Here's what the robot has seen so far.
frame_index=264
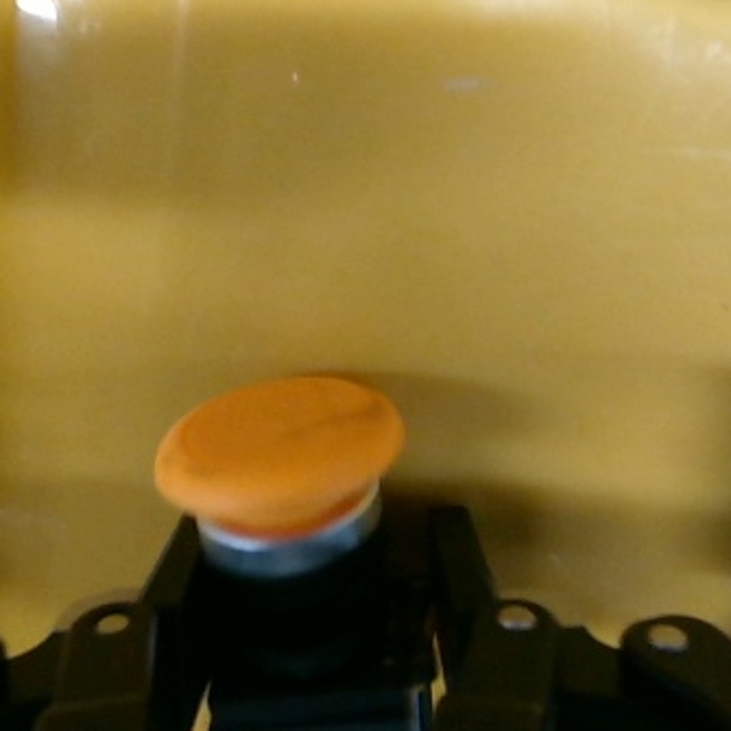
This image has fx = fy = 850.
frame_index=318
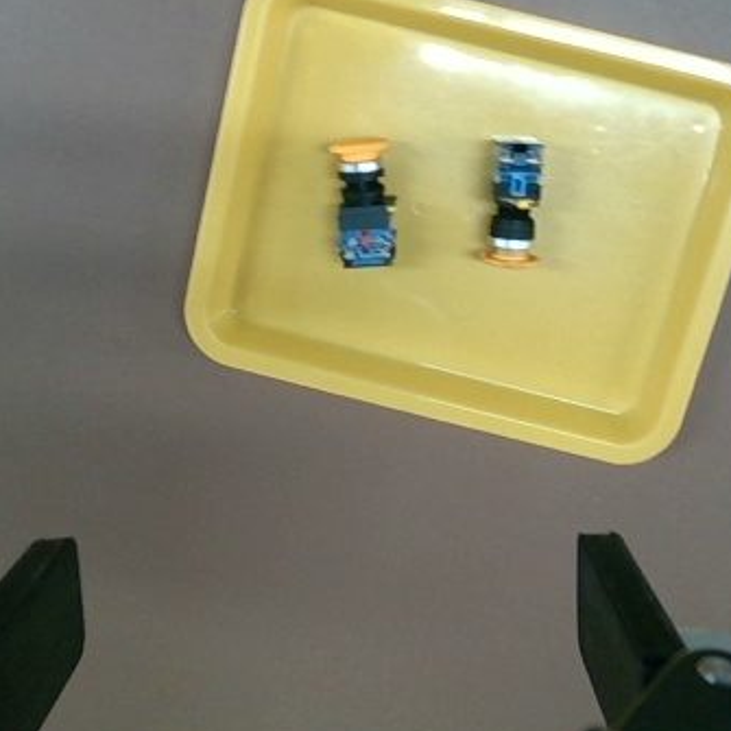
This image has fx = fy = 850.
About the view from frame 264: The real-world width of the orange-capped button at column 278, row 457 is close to 38 millimetres.
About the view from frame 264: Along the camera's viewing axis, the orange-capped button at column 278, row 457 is 127 millimetres out.
